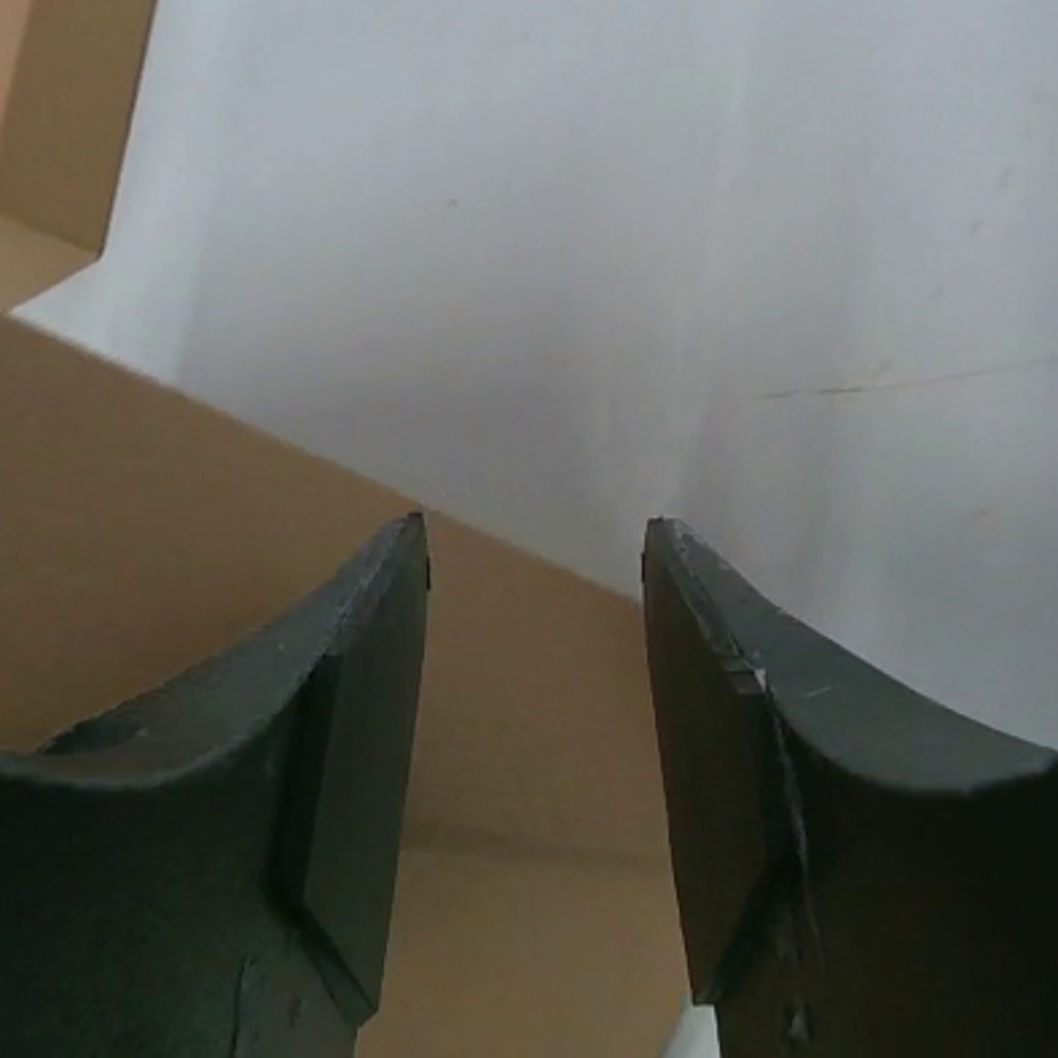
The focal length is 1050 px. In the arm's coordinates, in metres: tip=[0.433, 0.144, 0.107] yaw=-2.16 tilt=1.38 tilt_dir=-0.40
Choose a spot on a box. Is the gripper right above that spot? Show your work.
Box: pixel (20, 533)
Going straight down, the gripper lands at: (834, 635)
Error right in the image ~ -0.030 m
Error up in the image ~ -0.006 m, ignoring height (the point only appears above the landing spot because of the viewpoint)
Image right, in the arm's axes = (cos(yaw), sin(yaw)) = (cos(-2.16), sin(-2.16)) = (-0.556, -0.831)
Image up, in the arm's axes = (-sin(yaw), cos(yaw)) = (0.831, -0.556)
Move = error right * image right + error up * image up = -0.030 * (-0.556, -0.831) + (-0.006) * (0.831, -0.556) = (0.012, 0.028) m
Goal = tip + move = (0.433, 0.144) + (0.012, 0.028) = (0.445, 0.172) m
Length of the move = sqrt(0.012**2 + 0.028**2) = 0.030 m
Lined up (within 0.02 m)? 0.030 >= 0.02, so no
